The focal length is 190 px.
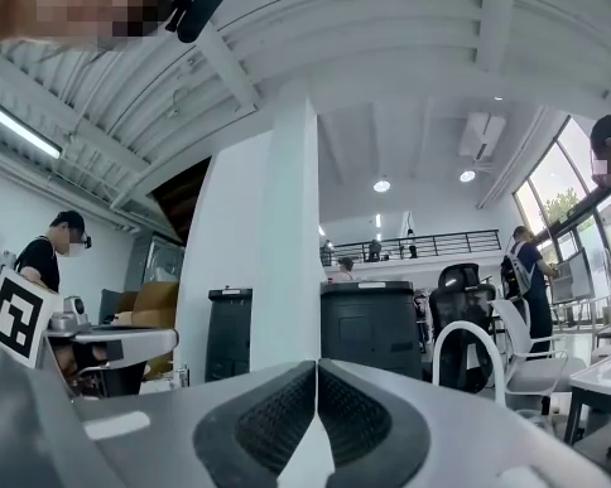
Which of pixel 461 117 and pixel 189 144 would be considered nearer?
pixel 189 144

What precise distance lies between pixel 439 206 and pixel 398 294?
7016 millimetres

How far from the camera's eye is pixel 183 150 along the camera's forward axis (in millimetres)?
1706

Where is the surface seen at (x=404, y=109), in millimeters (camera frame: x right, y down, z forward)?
(2442, -3493, 4044)

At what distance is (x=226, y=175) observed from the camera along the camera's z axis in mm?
1819

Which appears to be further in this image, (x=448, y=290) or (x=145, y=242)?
(x=145, y=242)

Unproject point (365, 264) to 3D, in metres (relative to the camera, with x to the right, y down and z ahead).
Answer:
(2.008, 0.658, 6.174)

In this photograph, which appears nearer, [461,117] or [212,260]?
[212,260]

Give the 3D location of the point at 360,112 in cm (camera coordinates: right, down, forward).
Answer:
(139.2, -347.8, 446.4)

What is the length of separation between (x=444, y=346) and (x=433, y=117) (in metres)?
5.592

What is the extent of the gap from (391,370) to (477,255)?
6768 millimetres

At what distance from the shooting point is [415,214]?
6265 millimetres

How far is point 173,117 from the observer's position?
1573 millimetres

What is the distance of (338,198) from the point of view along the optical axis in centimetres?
697.6

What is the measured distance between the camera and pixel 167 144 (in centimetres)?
183.0

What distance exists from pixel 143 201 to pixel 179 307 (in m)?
2.227

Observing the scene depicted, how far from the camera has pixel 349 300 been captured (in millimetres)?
899

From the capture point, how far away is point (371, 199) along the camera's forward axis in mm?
6610

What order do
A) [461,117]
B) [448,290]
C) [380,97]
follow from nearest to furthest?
1. [448,290]
2. [380,97]
3. [461,117]

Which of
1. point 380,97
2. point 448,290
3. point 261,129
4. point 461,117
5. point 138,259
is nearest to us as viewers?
point 448,290

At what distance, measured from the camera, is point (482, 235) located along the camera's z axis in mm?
5168

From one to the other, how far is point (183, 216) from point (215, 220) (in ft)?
4.990

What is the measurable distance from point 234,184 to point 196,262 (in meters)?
0.955
